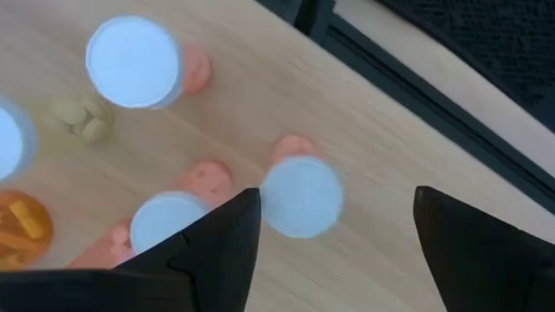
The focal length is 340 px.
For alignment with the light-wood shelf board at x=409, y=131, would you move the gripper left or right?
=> My answer: right.
